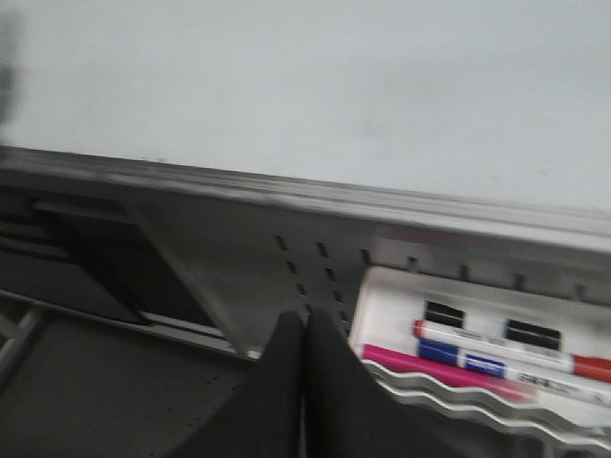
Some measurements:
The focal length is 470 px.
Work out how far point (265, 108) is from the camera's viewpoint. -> 29.3 centimeters
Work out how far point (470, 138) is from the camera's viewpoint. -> 25.4 centimeters
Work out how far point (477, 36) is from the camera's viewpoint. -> 25.1 centimeters
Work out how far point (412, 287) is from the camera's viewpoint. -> 41.2 centimeters
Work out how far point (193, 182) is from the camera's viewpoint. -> 31.4 centimeters
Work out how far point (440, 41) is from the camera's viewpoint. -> 25.7 centimeters
